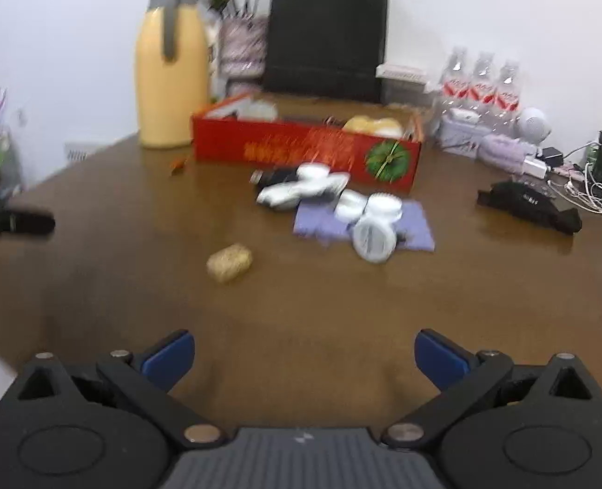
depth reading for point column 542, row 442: 0.043 m
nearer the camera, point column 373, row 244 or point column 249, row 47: point column 373, row 244
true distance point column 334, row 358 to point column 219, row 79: 0.712 m
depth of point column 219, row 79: 0.722 m
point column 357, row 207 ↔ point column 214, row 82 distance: 0.550 m
